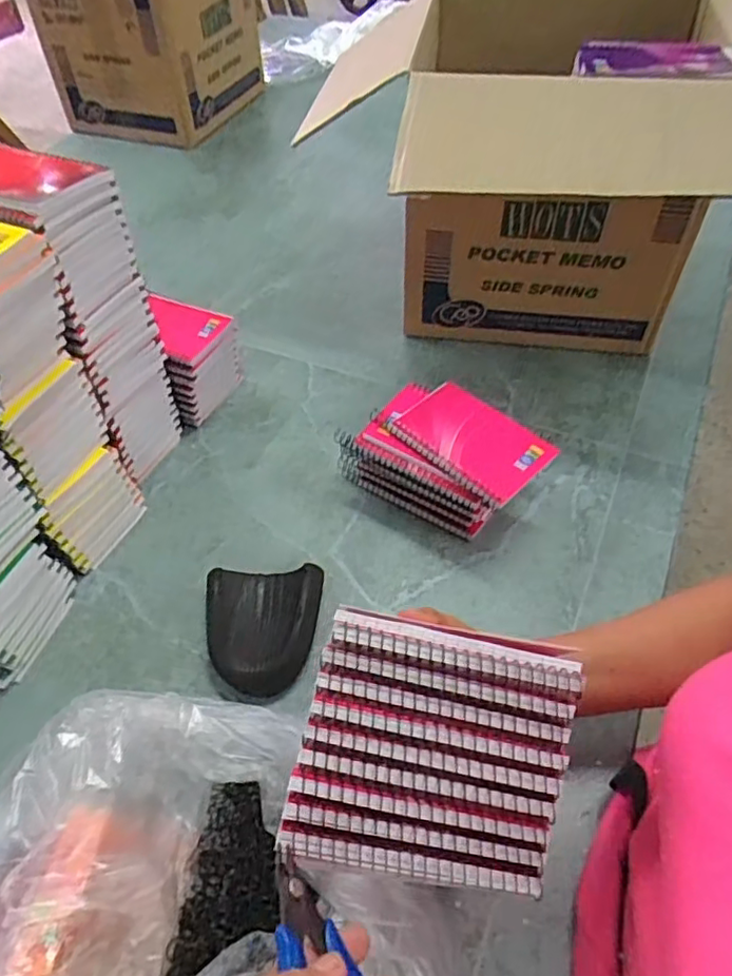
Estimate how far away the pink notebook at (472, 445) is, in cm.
57.2
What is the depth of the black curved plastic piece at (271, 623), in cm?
53.7
